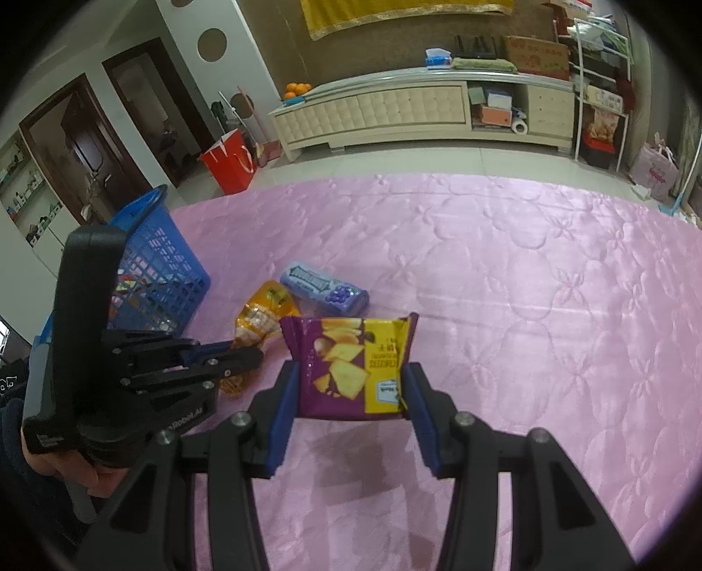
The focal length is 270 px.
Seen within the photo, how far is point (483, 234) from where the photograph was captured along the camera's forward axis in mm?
233

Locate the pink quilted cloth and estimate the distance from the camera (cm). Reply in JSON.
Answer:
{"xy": [504, 308], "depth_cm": 18.6}

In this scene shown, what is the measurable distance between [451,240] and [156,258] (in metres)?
0.28

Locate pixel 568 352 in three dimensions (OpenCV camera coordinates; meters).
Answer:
(0.160, 0.039, 0.148)

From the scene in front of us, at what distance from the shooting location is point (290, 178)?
1410 mm

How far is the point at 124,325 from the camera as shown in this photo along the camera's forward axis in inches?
7.02

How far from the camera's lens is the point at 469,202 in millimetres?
263

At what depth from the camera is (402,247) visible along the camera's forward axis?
251 mm

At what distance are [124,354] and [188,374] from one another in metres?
0.05

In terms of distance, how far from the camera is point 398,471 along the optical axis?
143 mm

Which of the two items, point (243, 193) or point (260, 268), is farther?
point (243, 193)

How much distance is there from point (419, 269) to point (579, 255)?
164 millimetres

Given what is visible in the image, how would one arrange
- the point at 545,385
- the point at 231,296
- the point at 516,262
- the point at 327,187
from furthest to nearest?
the point at 327,187
the point at 231,296
the point at 516,262
the point at 545,385

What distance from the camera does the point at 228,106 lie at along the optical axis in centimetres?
147.5

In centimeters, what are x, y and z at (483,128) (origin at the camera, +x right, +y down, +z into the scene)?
(67.0, -87.5, 105.1)

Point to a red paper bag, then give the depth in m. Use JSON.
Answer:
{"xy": [230, 165], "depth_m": 1.364}

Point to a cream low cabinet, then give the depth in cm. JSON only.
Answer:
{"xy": [394, 110], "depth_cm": 111.8}

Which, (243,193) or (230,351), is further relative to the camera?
(243,193)

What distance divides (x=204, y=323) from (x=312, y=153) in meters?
1.59

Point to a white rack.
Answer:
[601, 88]

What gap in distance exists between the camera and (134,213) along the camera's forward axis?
0.850 ft
